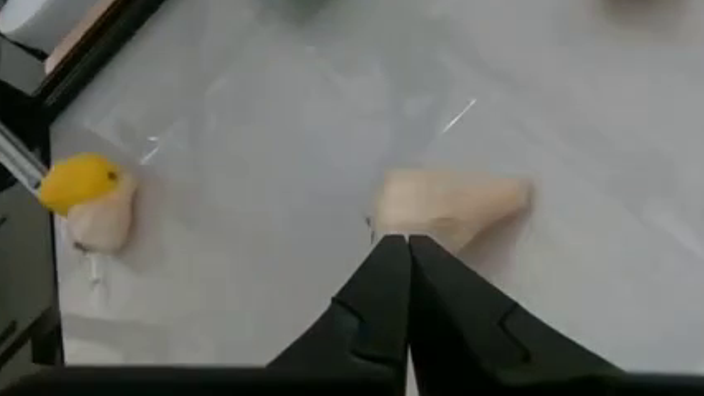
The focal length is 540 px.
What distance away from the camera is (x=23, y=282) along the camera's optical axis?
2316mm

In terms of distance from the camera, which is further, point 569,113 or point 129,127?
point 129,127

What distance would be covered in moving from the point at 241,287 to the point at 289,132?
0.10 metres

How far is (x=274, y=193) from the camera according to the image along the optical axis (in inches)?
12.52

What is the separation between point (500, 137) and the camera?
24.5 cm

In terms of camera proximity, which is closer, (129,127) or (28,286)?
(129,127)

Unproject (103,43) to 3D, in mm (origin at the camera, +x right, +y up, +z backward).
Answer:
(-260, 162, -555)

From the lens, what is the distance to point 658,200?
7.64 inches

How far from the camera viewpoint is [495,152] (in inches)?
9.57

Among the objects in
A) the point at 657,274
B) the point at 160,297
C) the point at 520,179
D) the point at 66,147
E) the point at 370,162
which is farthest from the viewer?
the point at 66,147

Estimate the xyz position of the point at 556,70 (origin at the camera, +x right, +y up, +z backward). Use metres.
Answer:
(0.094, 0.059, -0.243)

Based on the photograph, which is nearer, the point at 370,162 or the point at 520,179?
the point at 520,179

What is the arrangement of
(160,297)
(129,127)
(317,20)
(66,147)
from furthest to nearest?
(66,147)
(129,127)
(317,20)
(160,297)

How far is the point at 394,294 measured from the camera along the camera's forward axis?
78 millimetres

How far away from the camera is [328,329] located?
0.07 metres

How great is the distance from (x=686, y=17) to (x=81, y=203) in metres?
0.38

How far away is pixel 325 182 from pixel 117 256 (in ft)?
0.59

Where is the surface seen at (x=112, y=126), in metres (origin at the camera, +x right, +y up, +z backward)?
(-0.215, 0.065, -0.483)

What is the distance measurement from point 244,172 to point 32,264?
2.40 meters

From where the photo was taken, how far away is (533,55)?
25.4cm

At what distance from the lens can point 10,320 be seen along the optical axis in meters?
2.23

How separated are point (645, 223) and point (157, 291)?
0.905 feet

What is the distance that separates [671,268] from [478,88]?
122 millimetres
